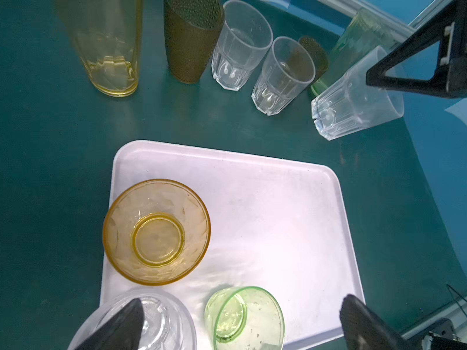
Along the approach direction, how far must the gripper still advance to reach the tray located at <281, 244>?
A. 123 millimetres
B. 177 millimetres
B
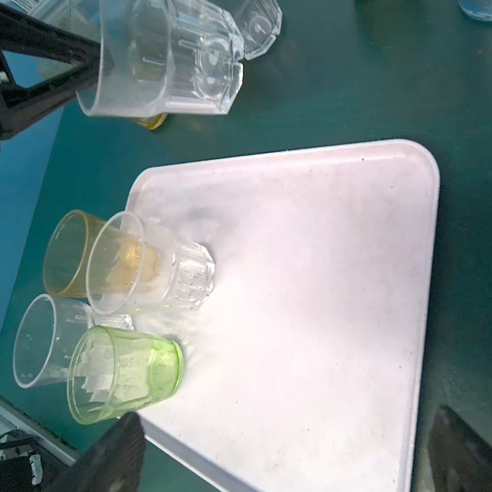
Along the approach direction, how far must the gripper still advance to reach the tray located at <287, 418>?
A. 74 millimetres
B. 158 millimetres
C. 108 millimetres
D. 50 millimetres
C
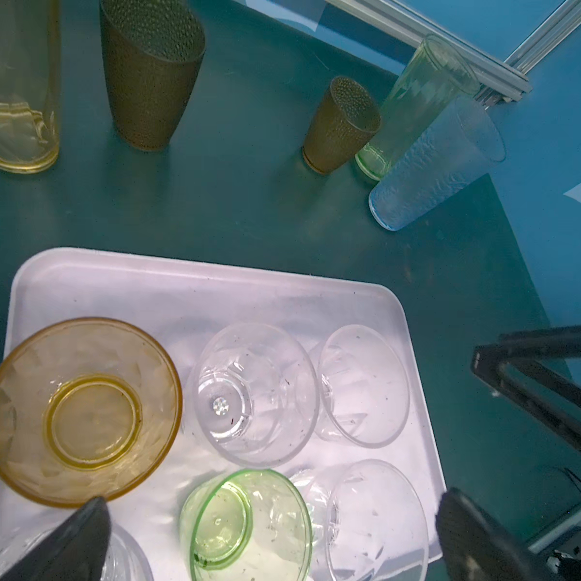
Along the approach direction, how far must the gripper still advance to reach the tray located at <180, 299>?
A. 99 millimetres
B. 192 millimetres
B
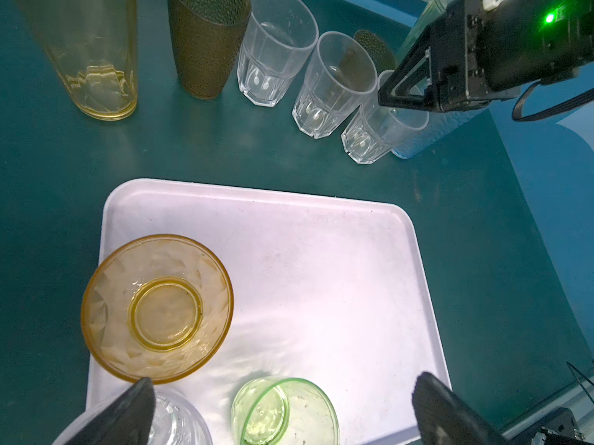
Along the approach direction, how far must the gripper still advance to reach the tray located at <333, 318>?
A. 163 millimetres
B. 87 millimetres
A
